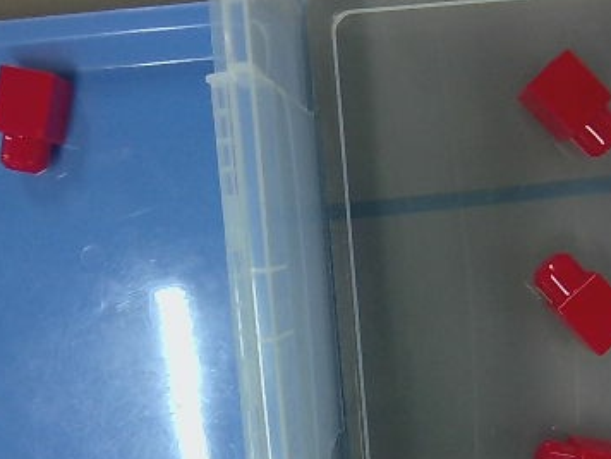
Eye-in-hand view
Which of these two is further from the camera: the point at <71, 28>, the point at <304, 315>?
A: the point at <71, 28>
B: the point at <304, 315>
A
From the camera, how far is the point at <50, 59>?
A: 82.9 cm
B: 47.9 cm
B
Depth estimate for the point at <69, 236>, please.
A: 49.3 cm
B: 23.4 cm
A
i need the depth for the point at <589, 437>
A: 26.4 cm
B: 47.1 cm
B
